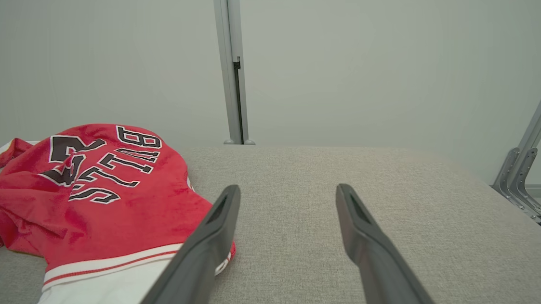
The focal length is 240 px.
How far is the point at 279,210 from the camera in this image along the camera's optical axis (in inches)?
11.17

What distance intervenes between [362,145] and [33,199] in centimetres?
82.1

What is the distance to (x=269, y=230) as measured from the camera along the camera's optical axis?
10.03 inches

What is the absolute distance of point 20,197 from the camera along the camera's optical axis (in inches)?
9.45

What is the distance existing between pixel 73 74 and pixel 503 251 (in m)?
1.109

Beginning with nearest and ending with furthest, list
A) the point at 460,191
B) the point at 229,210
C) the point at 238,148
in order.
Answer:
the point at 229,210
the point at 460,191
the point at 238,148

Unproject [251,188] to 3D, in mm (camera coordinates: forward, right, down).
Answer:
(327, -26, 51)

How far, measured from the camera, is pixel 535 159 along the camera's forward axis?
2.609 ft

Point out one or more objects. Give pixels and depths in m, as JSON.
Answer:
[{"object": "metal bracket", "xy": [525, 168], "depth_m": 0.802}, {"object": "jersey", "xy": [95, 195], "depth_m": 0.267}]

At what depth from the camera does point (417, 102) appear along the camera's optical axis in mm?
756

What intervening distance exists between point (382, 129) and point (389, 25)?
0.312m

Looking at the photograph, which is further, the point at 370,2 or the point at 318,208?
the point at 370,2

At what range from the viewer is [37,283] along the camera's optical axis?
0.664 ft

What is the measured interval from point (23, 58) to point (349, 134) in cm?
109.6

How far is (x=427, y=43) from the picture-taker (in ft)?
2.241

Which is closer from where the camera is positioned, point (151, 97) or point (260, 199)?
point (260, 199)

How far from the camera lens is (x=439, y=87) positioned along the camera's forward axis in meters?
0.731

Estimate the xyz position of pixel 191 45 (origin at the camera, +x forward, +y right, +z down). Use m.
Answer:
(0.738, -0.232, -0.312)
